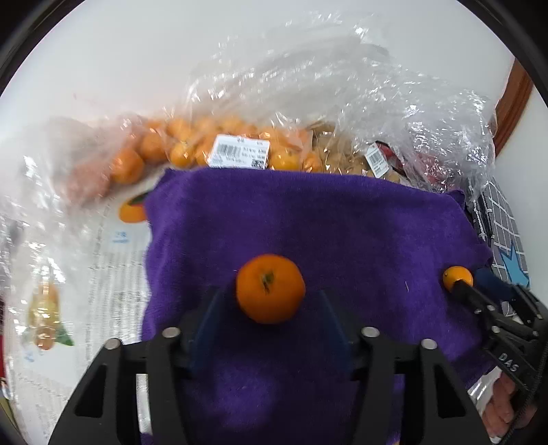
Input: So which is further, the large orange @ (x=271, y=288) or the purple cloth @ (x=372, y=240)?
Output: purple cloth
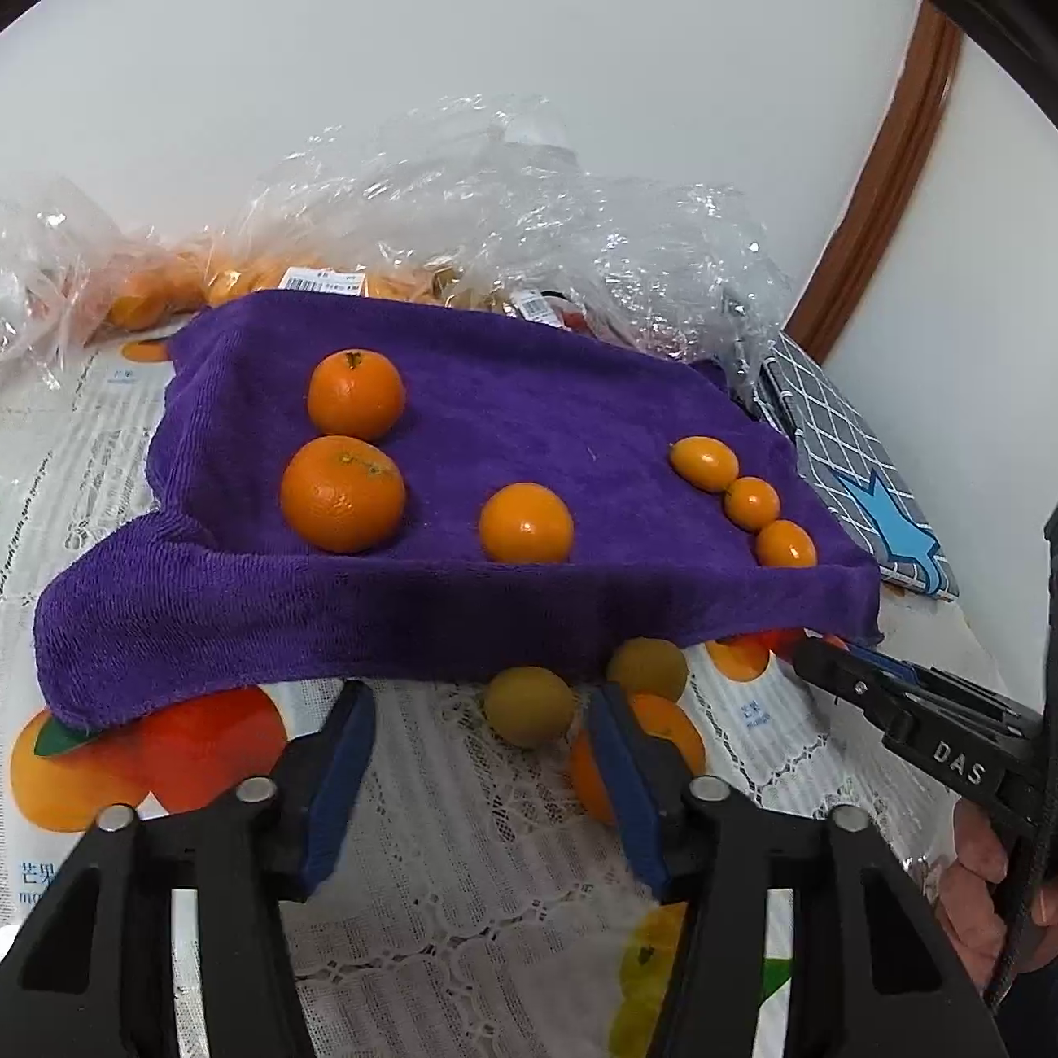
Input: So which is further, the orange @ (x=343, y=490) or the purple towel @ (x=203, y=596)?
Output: orange
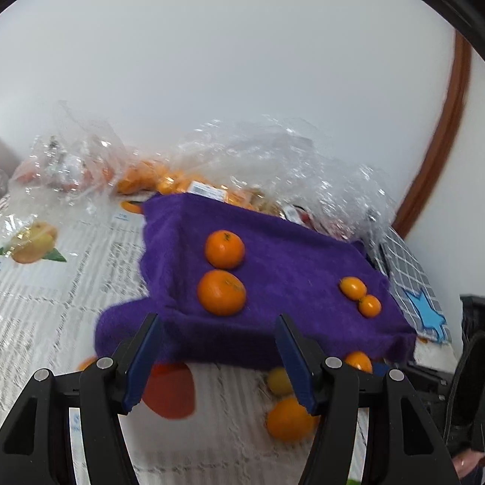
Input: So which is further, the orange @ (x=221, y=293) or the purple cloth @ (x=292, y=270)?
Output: purple cloth
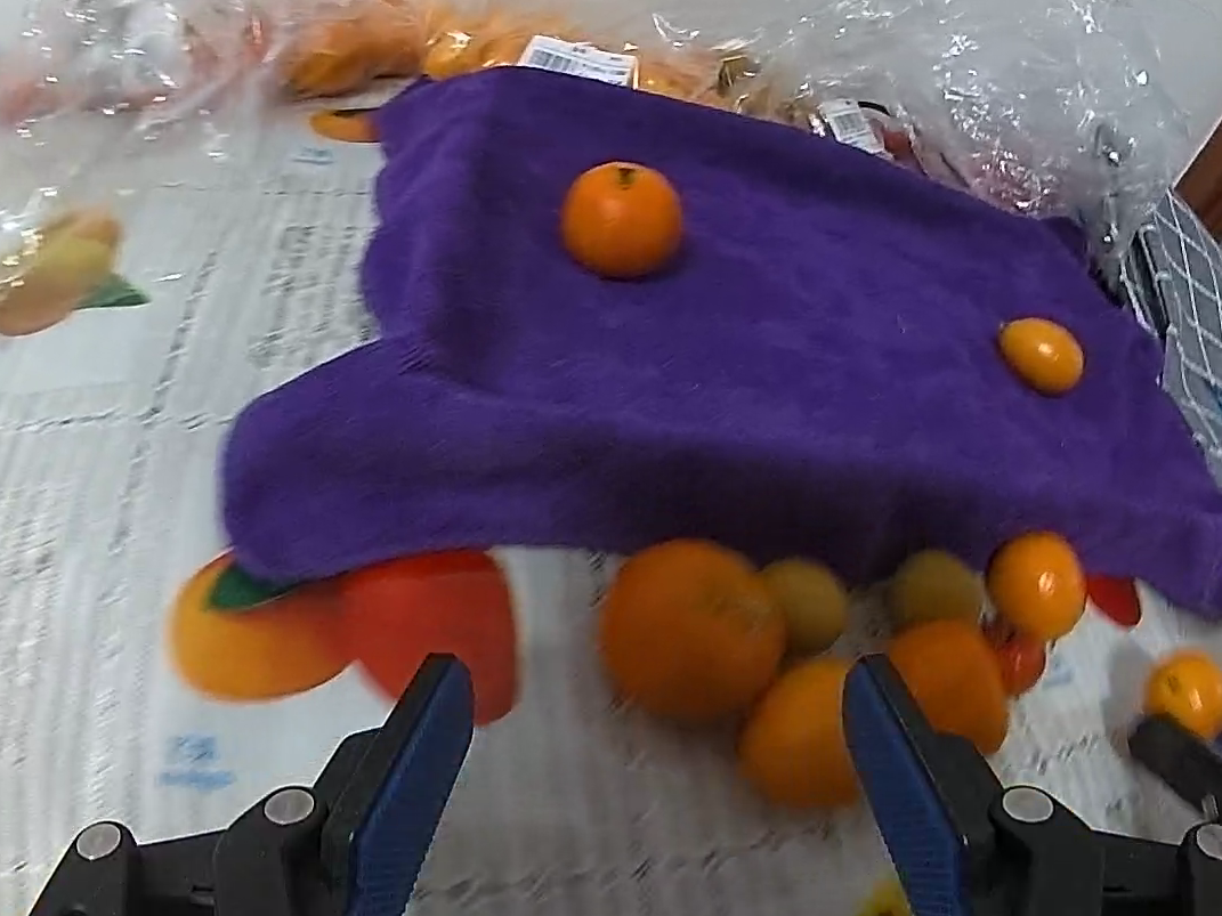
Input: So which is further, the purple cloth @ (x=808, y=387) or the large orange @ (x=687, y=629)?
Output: purple cloth
